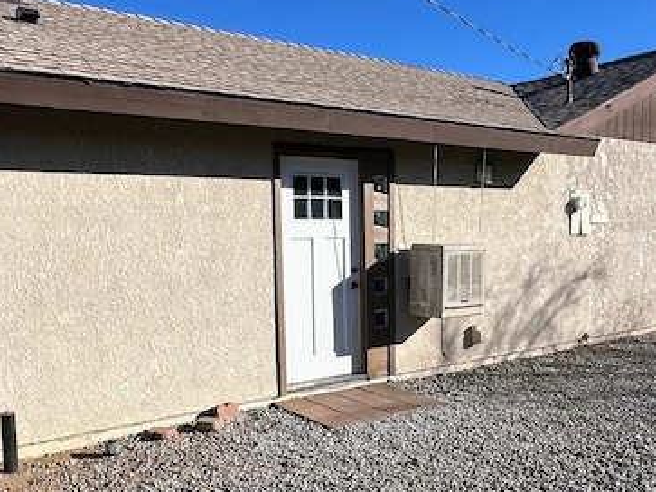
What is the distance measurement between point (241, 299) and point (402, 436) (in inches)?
80.7

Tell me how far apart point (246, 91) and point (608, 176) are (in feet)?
20.5

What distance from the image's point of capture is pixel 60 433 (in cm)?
516

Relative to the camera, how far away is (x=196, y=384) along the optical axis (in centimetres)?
584

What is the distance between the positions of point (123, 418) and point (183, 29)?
4.85 metres

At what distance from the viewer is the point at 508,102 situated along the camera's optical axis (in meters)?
9.85

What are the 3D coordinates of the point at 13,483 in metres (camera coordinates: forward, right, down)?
(4.56, -2.31, 1.76)

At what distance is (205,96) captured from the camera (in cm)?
552

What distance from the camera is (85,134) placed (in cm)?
533

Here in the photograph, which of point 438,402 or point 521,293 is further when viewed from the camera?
point 521,293

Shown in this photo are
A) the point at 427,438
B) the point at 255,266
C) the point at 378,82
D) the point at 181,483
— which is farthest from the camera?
the point at 378,82

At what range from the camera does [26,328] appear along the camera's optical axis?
5020mm

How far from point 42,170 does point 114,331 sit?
144 cm

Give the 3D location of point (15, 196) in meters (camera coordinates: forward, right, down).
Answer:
(5.01, -2.44, -0.38)

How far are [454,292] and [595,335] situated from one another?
12.3 feet

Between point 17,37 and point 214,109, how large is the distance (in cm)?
180

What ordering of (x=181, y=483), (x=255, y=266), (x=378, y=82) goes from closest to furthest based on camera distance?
(x=181, y=483), (x=255, y=266), (x=378, y=82)

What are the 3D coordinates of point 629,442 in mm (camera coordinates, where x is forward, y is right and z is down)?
(4967, 2539, 1648)

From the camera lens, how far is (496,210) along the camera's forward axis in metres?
8.08

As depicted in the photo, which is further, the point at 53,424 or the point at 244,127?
the point at 244,127

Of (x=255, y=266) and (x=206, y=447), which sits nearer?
(x=206, y=447)

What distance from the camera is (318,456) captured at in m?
4.84

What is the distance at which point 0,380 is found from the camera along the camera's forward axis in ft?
16.1
